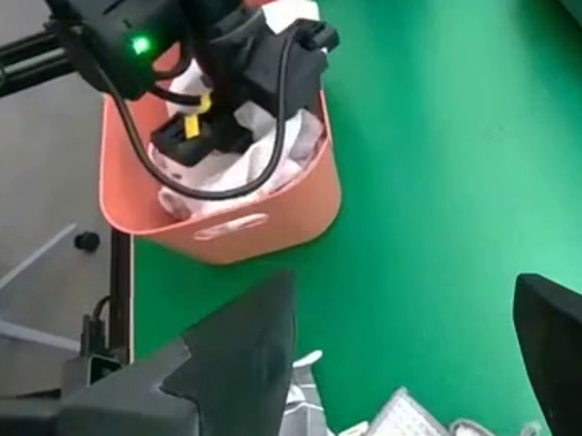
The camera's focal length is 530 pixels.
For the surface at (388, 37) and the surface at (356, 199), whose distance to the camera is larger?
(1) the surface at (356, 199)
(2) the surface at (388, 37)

(2)

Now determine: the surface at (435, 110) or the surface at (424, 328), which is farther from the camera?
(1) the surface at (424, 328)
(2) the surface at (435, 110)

(2)

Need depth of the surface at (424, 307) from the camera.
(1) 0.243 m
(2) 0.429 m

(2)

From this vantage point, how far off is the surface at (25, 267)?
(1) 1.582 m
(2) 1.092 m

(1)

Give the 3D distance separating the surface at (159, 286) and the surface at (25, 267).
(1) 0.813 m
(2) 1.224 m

(2)

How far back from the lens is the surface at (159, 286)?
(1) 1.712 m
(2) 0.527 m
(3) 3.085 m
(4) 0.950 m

(2)

